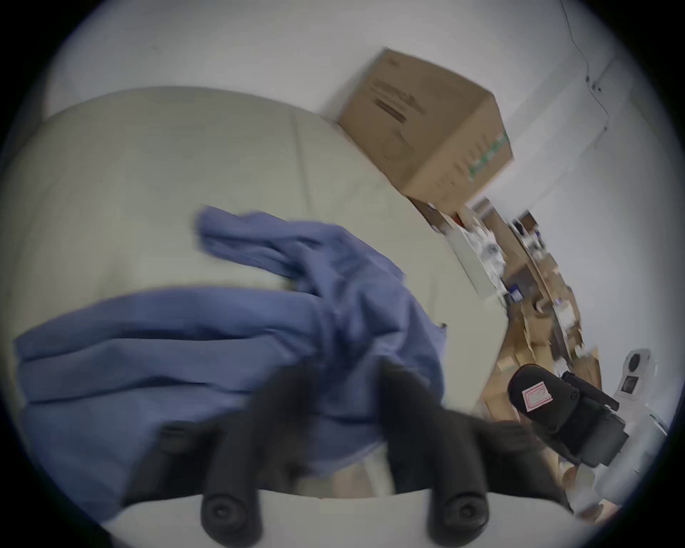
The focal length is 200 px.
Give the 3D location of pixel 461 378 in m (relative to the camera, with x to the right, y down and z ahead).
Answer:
(0.226, 0.198, 0.314)

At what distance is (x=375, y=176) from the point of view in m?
0.633

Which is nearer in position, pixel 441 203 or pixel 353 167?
pixel 353 167

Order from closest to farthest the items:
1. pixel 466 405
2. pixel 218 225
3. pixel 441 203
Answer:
1. pixel 218 225
2. pixel 466 405
3. pixel 441 203

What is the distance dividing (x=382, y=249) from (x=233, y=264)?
273 mm

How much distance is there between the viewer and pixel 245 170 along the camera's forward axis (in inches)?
11.67

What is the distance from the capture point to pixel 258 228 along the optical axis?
0.217m

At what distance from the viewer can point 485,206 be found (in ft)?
6.586

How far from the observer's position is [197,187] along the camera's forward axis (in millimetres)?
223

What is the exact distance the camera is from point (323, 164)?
0.463 m

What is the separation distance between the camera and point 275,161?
358 mm

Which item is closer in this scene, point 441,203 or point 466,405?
point 466,405

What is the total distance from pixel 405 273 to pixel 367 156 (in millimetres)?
607

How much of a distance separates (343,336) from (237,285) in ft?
0.400

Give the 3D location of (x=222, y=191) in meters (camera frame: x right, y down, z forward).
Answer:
(-0.175, -0.122, 0.247)

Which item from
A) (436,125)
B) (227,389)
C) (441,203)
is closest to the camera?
(227,389)

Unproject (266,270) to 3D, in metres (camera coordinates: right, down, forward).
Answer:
(-0.089, -0.006, 0.225)

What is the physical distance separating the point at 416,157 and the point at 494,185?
2249 mm

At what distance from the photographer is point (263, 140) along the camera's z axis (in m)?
0.383

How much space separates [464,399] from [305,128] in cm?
86.2

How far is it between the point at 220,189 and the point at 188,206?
0.060 meters

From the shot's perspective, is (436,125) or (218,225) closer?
(218,225)

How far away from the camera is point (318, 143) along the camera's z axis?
1.773 ft
